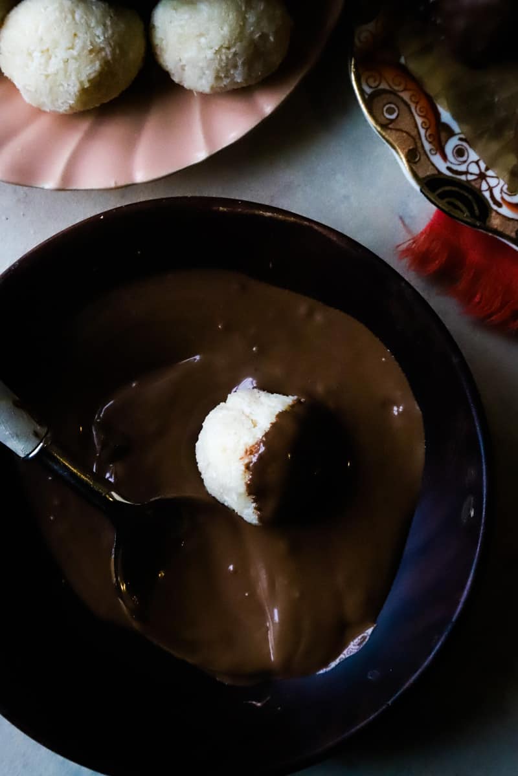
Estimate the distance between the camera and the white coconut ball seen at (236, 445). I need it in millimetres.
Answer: 328
